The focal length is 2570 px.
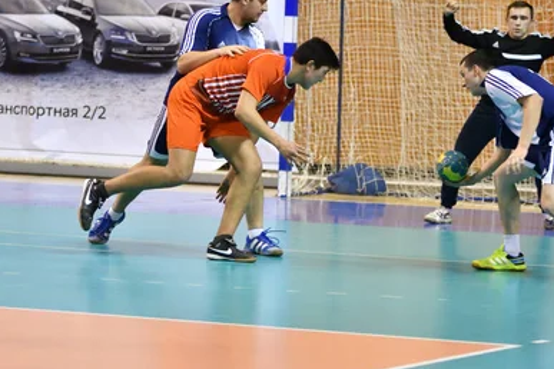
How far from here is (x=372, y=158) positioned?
27.0 metres

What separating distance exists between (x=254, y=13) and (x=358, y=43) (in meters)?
12.2

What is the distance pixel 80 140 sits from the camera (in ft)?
89.1

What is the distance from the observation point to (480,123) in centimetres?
1985

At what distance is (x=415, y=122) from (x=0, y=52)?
4450 mm

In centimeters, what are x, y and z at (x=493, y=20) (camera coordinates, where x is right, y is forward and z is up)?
(228, 2721, 173)

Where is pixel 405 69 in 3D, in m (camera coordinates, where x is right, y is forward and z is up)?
(1.37, 27.34, 1.22)

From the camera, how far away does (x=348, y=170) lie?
2493 centimetres

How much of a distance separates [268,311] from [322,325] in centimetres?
64

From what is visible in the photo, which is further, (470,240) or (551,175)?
(470,240)

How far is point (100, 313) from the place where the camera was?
1149 centimetres

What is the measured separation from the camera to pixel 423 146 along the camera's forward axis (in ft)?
87.9

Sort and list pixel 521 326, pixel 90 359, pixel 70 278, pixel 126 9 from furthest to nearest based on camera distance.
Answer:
pixel 126 9 → pixel 70 278 → pixel 521 326 → pixel 90 359

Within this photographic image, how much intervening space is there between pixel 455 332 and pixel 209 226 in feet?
26.5

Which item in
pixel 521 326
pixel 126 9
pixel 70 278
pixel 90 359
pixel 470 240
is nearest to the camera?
pixel 90 359

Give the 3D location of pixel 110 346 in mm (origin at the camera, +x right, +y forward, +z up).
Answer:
(-649, 10045, -635)

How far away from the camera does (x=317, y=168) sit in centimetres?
2704

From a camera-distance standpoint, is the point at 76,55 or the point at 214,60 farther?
the point at 76,55

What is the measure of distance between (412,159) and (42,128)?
3970 millimetres

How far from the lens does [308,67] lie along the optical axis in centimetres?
1448

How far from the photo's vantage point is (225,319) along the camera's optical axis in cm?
1139

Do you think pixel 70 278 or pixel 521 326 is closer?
pixel 521 326

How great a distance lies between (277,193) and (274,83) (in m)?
9.55
